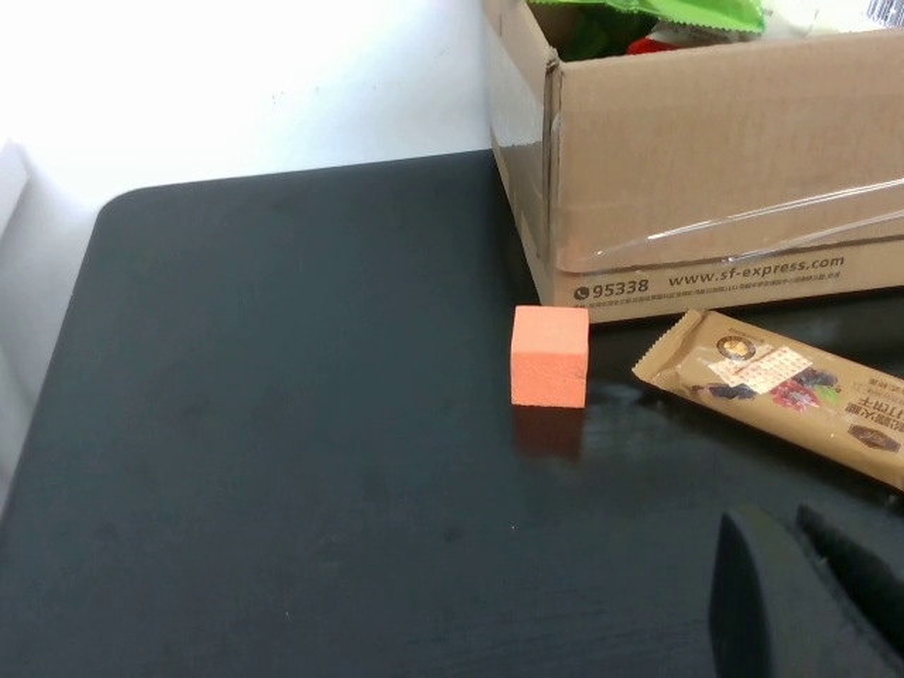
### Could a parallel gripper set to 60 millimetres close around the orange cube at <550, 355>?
yep

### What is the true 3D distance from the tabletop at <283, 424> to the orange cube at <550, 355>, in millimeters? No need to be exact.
It's about 132 millimetres.

